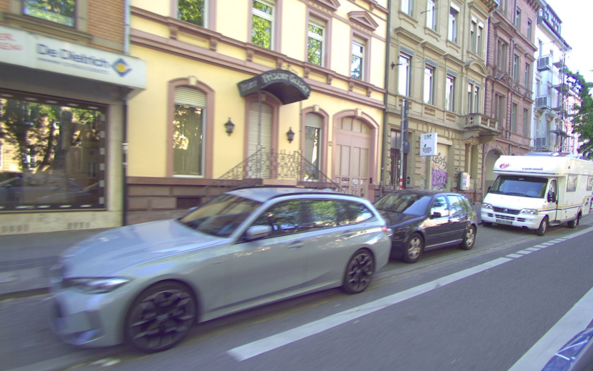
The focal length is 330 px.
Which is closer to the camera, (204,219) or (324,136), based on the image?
(204,219)

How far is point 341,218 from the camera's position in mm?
4853

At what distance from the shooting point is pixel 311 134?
537 inches

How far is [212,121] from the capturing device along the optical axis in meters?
10.3

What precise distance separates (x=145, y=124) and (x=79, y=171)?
206cm

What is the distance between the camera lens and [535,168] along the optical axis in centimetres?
1185

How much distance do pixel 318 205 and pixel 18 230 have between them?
23.3ft

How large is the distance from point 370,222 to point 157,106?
701 cm

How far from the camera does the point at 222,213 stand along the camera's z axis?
5132 millimetres

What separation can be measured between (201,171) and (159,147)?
1.51 metres

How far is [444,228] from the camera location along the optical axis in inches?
288

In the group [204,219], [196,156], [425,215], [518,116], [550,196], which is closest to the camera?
[204,219]

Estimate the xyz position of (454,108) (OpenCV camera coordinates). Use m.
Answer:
(9.40, -4.40, 19.81)

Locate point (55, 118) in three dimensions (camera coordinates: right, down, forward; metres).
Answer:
(-7.59, -2.03, 10.54)

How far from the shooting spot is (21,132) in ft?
47.5

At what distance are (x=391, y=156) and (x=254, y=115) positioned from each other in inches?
292

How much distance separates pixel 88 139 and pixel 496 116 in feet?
71.3

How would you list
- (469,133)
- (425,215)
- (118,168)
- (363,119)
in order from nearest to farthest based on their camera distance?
(425,215) < (118,168) < (363,119) < (469,133)

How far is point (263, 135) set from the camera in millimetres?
11695

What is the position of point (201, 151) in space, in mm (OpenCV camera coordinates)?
(-2984, -1037, 10542)

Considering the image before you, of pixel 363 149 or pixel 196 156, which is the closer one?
pixel 196 156

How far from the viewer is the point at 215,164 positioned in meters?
10.4

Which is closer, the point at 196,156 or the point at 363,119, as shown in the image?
the point at 196,156
